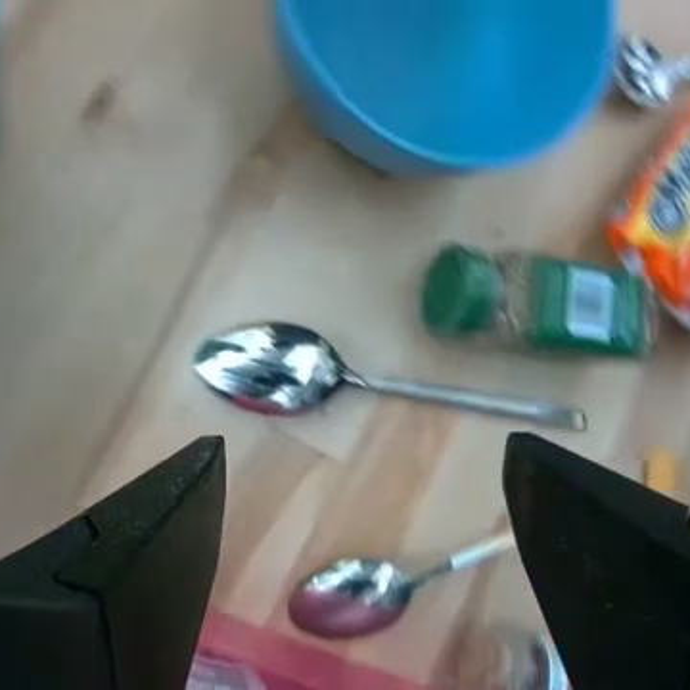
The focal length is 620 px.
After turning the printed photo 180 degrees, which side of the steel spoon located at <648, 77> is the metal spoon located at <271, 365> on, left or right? right
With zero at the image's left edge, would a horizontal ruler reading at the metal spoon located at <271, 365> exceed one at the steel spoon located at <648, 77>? no
